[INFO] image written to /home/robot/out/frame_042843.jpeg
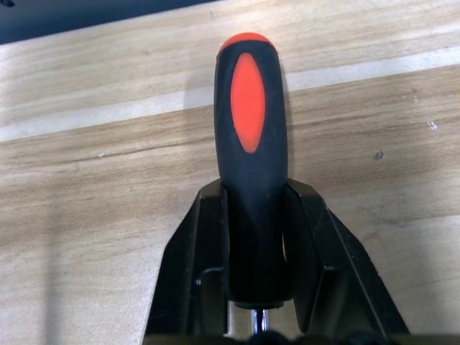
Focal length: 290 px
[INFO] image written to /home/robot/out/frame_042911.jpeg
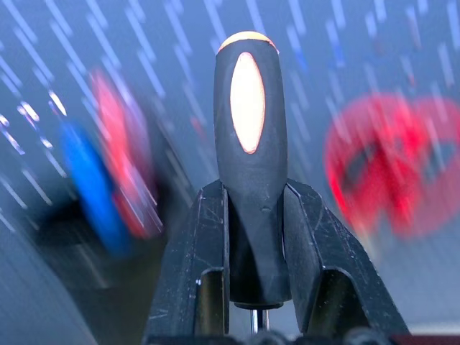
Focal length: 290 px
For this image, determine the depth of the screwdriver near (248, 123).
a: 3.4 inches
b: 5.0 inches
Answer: a
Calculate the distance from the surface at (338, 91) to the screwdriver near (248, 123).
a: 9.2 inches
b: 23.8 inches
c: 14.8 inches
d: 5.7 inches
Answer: d
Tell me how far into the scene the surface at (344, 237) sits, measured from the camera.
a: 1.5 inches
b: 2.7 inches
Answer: b
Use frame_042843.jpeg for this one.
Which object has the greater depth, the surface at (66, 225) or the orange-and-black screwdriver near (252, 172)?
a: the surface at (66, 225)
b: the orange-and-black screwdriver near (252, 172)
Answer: a
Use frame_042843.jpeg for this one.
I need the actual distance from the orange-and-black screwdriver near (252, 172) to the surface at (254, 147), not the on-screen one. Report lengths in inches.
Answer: 0.3 inches
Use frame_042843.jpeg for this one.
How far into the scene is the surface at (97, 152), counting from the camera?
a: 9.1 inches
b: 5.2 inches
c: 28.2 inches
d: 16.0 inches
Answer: b
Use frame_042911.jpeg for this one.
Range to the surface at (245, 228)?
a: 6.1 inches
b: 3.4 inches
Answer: b
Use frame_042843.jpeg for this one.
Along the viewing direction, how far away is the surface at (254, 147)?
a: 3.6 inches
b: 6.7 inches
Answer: a
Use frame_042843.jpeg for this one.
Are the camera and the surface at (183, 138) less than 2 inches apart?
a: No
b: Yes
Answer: a
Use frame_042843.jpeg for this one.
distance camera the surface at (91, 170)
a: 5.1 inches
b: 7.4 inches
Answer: a
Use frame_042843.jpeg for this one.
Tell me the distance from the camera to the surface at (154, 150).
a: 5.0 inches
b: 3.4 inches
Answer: a
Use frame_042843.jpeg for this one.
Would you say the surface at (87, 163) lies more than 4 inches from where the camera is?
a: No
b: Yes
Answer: b
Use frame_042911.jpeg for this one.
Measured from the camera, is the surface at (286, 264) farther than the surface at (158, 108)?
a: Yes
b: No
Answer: b
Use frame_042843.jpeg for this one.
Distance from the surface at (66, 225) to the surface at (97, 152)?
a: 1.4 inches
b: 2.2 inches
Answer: a
